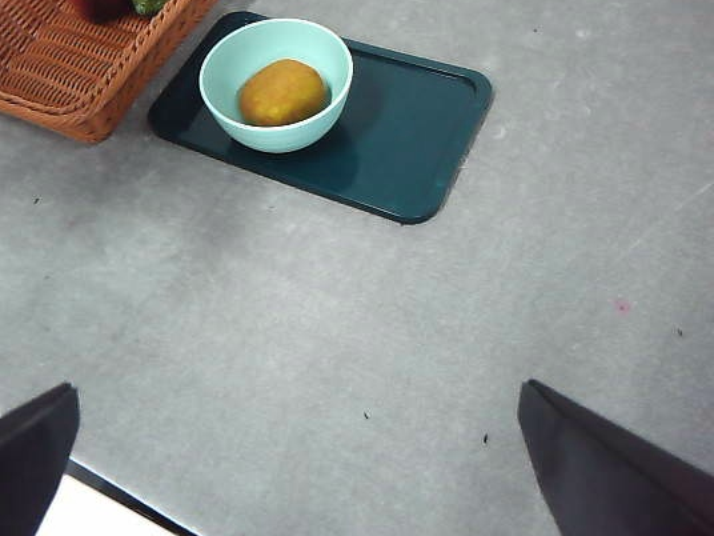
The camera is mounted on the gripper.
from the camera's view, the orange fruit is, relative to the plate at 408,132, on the left.
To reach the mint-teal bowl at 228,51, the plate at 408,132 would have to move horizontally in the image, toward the left.
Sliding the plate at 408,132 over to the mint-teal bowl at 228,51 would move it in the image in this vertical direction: up.
